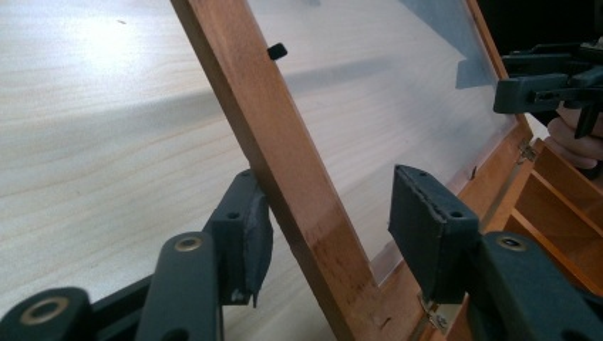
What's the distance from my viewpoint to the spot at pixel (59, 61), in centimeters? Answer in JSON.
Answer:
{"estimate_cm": 16.6}
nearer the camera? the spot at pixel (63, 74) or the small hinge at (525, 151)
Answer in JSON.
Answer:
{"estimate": "spot at pixel (63, 74)"}
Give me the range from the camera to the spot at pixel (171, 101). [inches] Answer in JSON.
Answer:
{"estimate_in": 7.2}
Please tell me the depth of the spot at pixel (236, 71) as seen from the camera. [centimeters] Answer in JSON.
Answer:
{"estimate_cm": 7.6}
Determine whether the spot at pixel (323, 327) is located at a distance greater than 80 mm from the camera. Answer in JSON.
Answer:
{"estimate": true}
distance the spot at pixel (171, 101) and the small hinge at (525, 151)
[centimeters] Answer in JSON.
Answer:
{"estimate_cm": 24.6}
